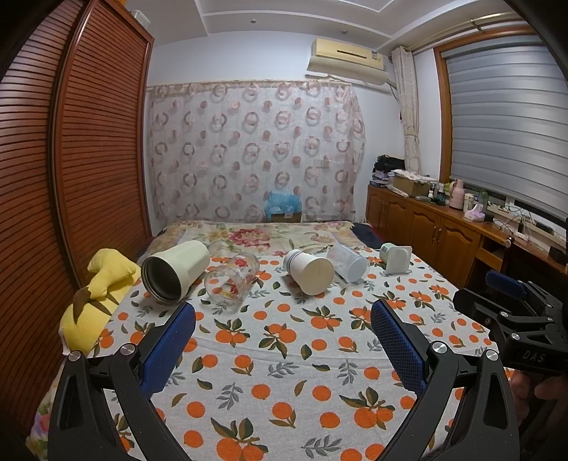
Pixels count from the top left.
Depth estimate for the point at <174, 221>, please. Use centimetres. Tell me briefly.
The point at <174, 221> is at a depth of 216.4 cm.
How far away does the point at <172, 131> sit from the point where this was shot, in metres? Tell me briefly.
The camera is separated from the point at <172, 131> by 1.823 m.
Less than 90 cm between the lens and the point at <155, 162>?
No
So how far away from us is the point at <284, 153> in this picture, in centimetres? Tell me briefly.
The estimated depth of the point at <284, 153> from the camera is 211.2 cm.
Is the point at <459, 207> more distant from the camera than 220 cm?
No
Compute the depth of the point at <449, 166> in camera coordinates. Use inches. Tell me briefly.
The range from the camera to the point at <449, 166> is 60.8 in.
